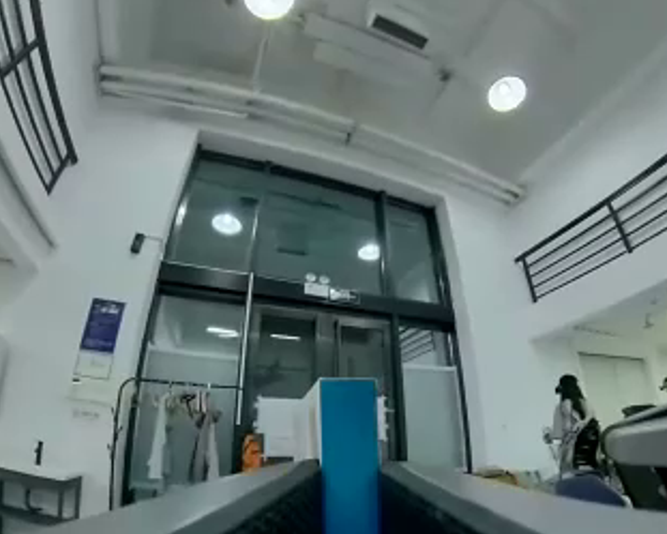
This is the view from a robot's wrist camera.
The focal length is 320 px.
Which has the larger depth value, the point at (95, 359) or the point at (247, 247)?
The point at (247, 247).

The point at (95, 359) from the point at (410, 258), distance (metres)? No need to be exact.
I'd say 3.9 m.

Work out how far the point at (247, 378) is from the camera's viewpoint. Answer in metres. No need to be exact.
The camera is 2.9 m from the point at (247, 378).

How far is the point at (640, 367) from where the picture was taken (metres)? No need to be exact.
I'd estimate 5.1 m.

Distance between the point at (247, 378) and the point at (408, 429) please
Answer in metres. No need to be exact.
1.8 m or so.

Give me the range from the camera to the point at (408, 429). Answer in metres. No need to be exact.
Close to 3.2 m.

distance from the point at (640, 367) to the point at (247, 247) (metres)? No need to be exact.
Straight line: 8.1 m.

